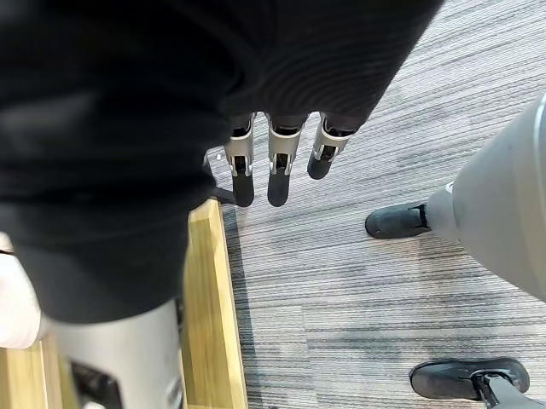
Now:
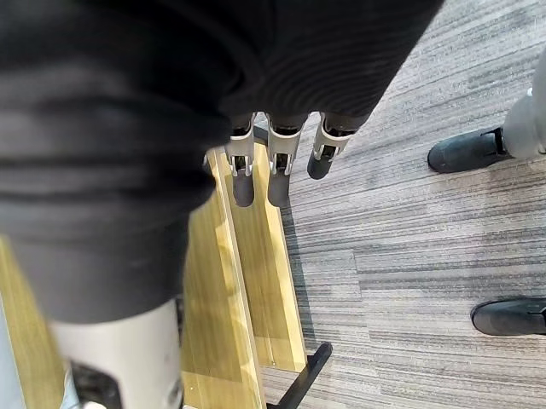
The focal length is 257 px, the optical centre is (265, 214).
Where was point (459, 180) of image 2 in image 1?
[392, 245]
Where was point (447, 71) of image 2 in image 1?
[379, 150]
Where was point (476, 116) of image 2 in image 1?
[404, 191]
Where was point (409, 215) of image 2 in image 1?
[351, 275]
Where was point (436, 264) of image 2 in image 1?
[376, 325]
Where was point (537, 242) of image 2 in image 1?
[462, 307]
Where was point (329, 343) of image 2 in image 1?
[277, 407]
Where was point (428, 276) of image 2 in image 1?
[370, 336]
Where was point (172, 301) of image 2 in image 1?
on the gripper
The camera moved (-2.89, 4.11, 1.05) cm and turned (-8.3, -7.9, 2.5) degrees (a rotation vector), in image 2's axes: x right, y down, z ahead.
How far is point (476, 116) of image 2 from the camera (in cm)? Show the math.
In image 1: (404, 191)
Lens distortion: small
Corrected for the turn = (404, 191) rotated by (8.3, 7.9, -2.5) degrees = (456, 141)
Disparity in y = 141 - 116 = 25 px
Pixels from centre = 141 - 214 = -73 px
Depth = (focal length * move down - pixels from centre * move ahead) / disparity = (257 * 4.11 - (-73) * 1.05) / 25 = (1056.27 - (-76.65)) / 25 = 1132.92 / 25 = 45.3 cm
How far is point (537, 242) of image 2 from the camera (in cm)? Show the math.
In image 1: (462, 307)
Lens distortion: small
Corrected for the turn = (462, 307) rotated by (8.3, 7.9, -2.5) degrees = (519, 266)
Disparity in y = 266 - 242 = 24 px
Pixels from centre = 266 - 214 = 52 px
Depth = (focal length * move down - pixels from centre * move ahead) / disparity = (257 * 4.11 - 52 * 1.05) / 24 = (1056.27 - 54.6) / 24 = 1001.67 / 24 = 41.7 cm
